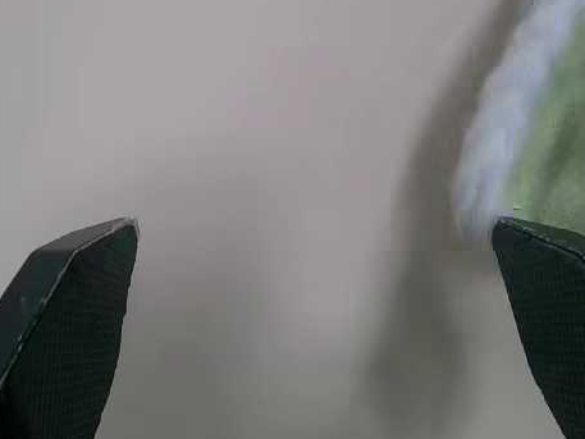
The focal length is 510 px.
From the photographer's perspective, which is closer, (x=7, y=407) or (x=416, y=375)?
(x=7, y=407)

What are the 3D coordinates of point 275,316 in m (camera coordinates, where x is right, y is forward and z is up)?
(-0.005, 0.134, -0.025)

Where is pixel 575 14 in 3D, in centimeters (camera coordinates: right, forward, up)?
(6.4, 11.4, 4.6)

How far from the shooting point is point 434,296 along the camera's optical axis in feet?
0.399

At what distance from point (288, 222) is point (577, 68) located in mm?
77

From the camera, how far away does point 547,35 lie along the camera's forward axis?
0.380ft

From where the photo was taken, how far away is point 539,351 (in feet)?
0.285

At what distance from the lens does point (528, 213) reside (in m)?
0.114

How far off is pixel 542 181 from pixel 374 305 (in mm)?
48

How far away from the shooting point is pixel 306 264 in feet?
0.443

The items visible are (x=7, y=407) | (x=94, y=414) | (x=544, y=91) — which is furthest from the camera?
(x=544, y=91)

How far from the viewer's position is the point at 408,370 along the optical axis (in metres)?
0.122

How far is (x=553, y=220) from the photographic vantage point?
11.2 centimetres

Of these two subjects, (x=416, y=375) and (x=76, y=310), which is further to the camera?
(x=416, y=375)

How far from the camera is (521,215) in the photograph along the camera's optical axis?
0.374ft

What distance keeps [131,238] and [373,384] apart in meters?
0.068

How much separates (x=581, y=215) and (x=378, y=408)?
6.3 centimetres
